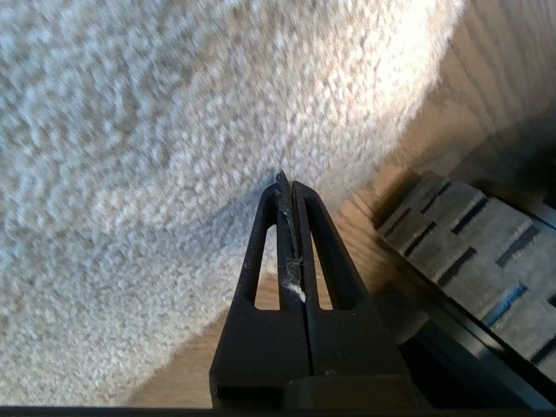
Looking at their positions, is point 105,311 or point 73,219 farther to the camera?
point 105,311

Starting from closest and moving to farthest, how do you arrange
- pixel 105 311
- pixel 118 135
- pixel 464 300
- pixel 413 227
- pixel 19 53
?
1. pixel 19 53
2. pixel 118 135
3. pixel 105 311
4. pixel 464 300
5. pixel 413 227

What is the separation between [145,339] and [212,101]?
0.131m

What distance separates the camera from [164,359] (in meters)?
0.216

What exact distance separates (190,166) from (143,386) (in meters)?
0.155

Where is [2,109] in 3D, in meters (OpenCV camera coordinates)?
(-0.073, -0.026, 0.095)

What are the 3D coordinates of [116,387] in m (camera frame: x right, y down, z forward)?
(-0.091, 0.101, 0.203)

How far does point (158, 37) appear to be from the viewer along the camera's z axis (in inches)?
4.16

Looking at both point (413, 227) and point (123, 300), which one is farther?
point (413, 227)

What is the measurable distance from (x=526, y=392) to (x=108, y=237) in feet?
0.668

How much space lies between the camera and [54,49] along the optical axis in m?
0.094

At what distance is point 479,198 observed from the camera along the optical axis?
0.646ft

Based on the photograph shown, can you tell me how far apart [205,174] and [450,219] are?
0.133 metres

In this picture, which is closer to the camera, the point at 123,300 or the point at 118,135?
the point at 118,135

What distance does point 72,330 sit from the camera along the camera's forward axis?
0.156 m

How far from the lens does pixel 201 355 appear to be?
0.239 m

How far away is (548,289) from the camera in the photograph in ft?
0.572

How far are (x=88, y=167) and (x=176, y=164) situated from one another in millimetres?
30

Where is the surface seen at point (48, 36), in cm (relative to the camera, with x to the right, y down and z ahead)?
(-5.8, -4.3, 9.1)

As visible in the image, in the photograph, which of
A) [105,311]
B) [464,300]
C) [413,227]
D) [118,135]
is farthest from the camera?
[413,227]

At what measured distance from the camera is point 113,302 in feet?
0.523

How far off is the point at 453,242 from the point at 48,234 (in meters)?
0.182

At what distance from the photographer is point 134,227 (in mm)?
141
